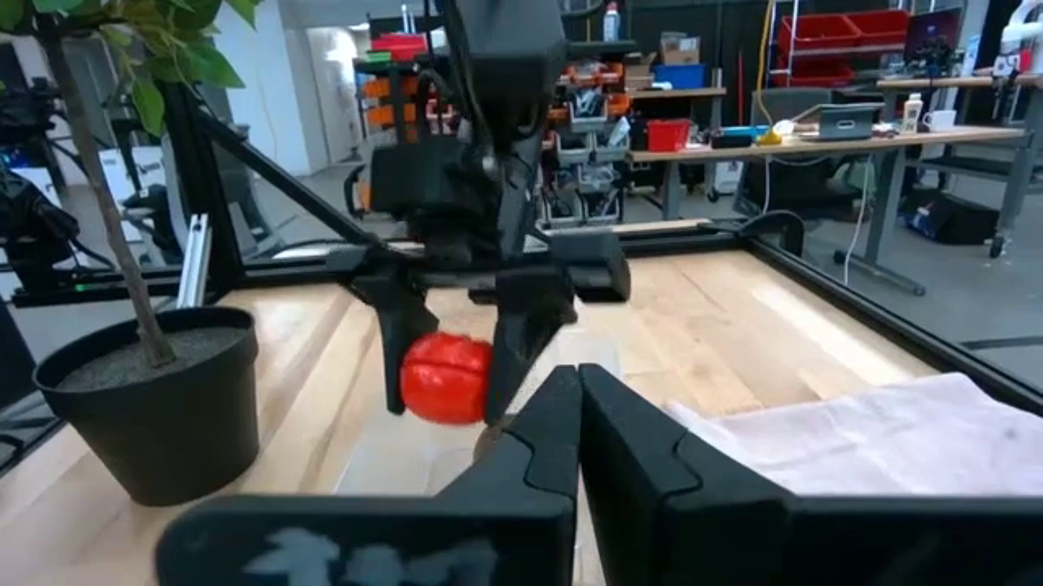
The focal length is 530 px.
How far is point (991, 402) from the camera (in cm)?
35.5
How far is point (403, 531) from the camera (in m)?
0.035
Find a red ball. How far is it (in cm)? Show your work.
Pixel: (444, 378)
Endpoints: (439, 422), (450, 333)
Size in the image = √((450 − 439)² + (422 − 333)²) = 90 px
True size ≈ 4.6 cm
Distance = focal length × true size / size in the image = 530 × 4.6 / 90 = 27.1 cm
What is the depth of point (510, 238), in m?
0.302
